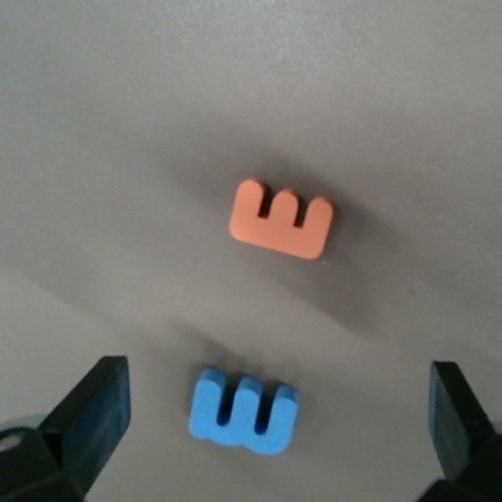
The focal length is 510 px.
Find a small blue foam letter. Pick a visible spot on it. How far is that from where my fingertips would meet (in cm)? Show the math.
Where the fingertips would meet: pixel (280, 384), depth: about 16.4 cm
Small blue foam letter: pixel (233, 426), depth: about 18.1 cm
Ahead = object depth - fingertip depth = 18.1 - 16.4 = 1.7 cm
Right of the fingertips: about -1.8 cm
Down from the fingertips: about 2.1 cm
Straight-line distance = sqrt(ahead^2 + right^2 + down^2) = sqrt(1.7^2 + (-1.8)^2 + 2.1^2) = 3.2 cm
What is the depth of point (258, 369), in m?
0.18
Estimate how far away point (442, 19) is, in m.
0.16
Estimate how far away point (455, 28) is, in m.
0.16
